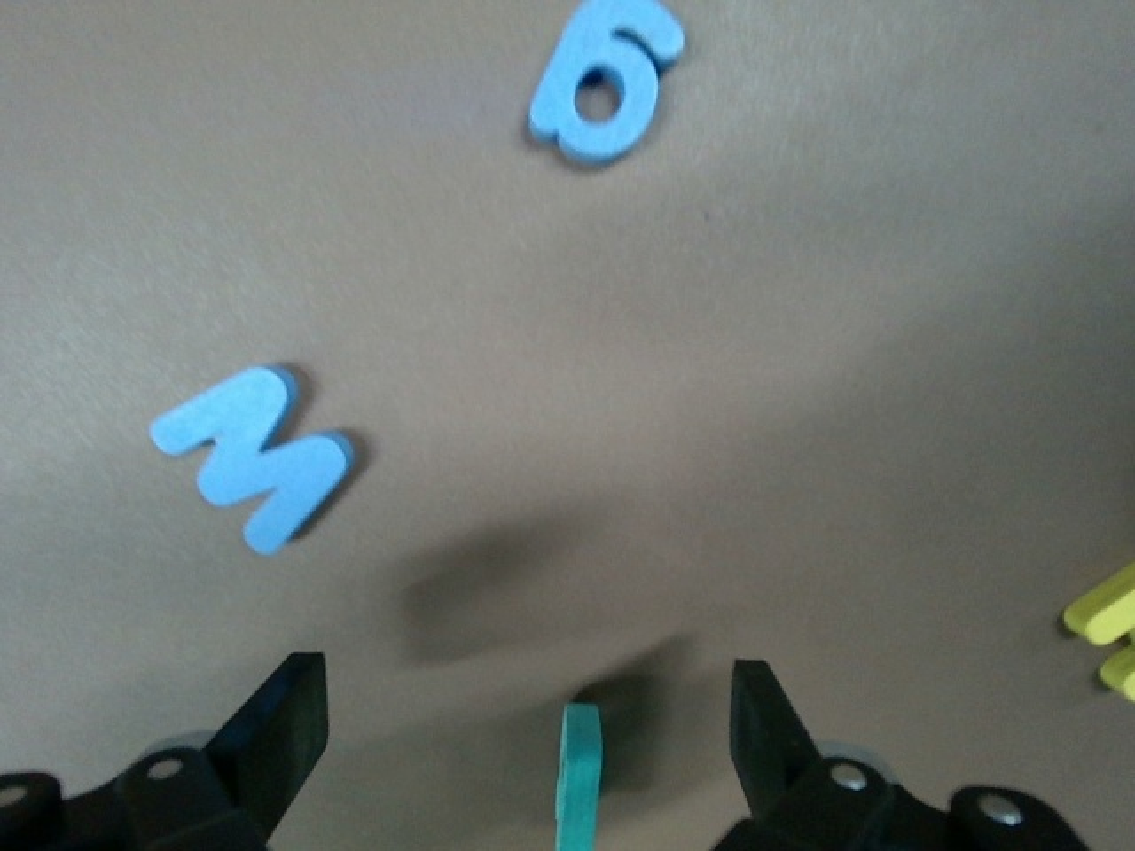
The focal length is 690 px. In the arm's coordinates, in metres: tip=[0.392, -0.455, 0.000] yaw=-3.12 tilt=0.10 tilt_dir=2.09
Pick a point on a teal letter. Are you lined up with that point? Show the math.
Teal letter: pixel (579, 775)
Going straight down, the gripper lands at: (530, 675)
Gap right in the picture ≈ 0.011 m
Gap up in the picture ≈ -0.010 m
Picture right, in the arm's axes = (cos(yaw), sin(yaw)) = (cos(-3.12), sin(-3.12)) = (-1.000, -0.022)
Picture up, in the arm's axes = (-sin(yaw), cos(yaw)) = (0.022, -1.000)
Move = gap right · picture right + gap up · picture up = 0.011 · (-1.000, -0.022) + (-0.010) · (0.022, -1.000) = (-0.011, 0.010) m
Goal = tip + move = (0.392, -0.455) + (-0.011, 0.010) = (0.381, -0.445) m
Length of the move = √((-0.011)² + 0.010²) = 0.015 m
Lined up (within 0.02 m)? 0.015 < 0.02, so yes
